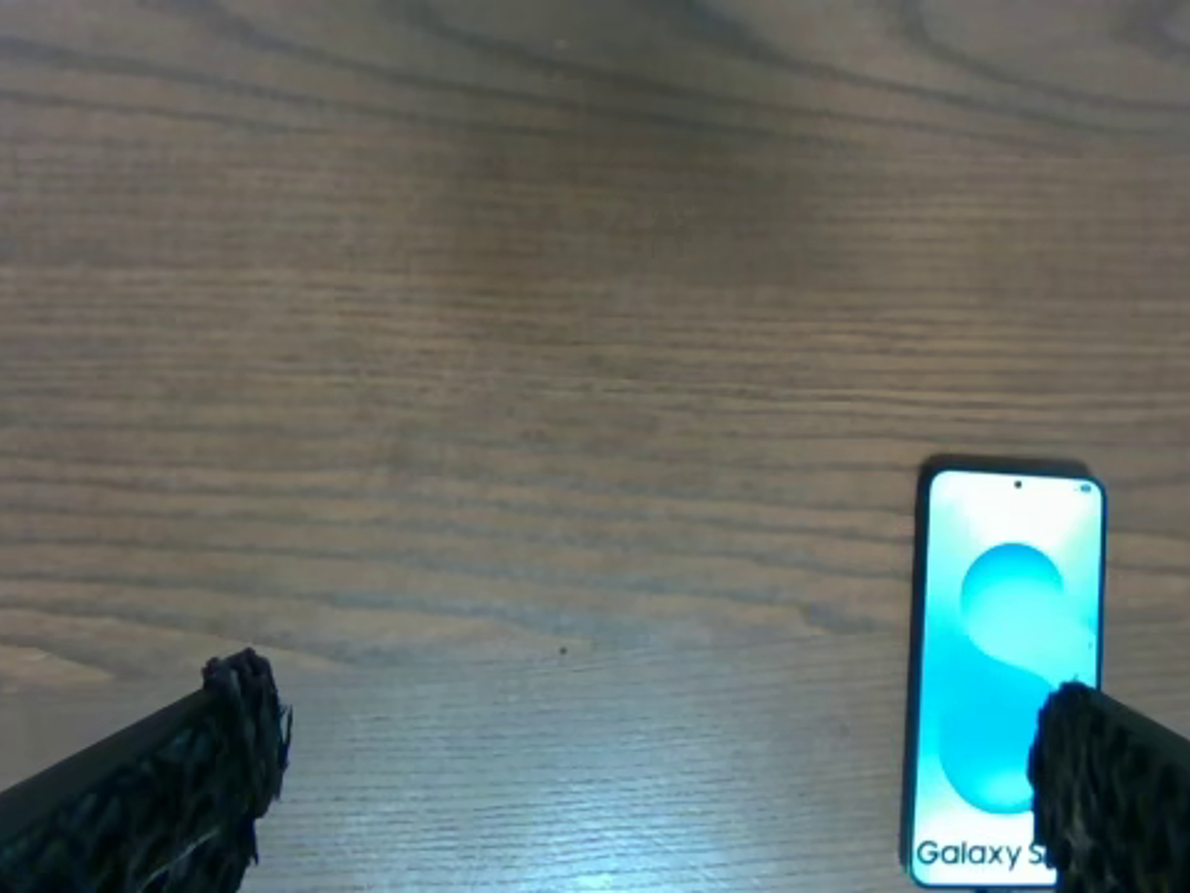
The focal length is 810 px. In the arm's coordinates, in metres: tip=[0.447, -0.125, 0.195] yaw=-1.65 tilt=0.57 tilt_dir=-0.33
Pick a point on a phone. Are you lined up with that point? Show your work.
Phone: at (1007, 579)
Going straight down, the gripper lands at: (565, 590)
Error right in the picture ≈ 0.167 m
Error up in the picture ≈ 0.004 m
Picture right, in the arm's axes = (cos(yaw), sin(yaw)) = (cos(-1.65), sin(-1.65)) = (-0.079, -0.997)
Picture up, in the arm's axes = (-sin(yaw), cos(yaw)) = (0.997, -0.079)
Move = error right * picture right + error up * picture up = 0.167 * (-0.079, -0.997) + 0.004 * (0.997, -0.079) = (-0.009, -0.167) m
Target = tip + move = (0.447, -0.125) + (-0.009, -0.167) = (0.438, -0.292) m
Distance to move = sqrt((-0.009)^2 + (-0.167)^2) = 0.167 m
Lined up (within 0.02 m)? 0.167 >= 0.02, so no
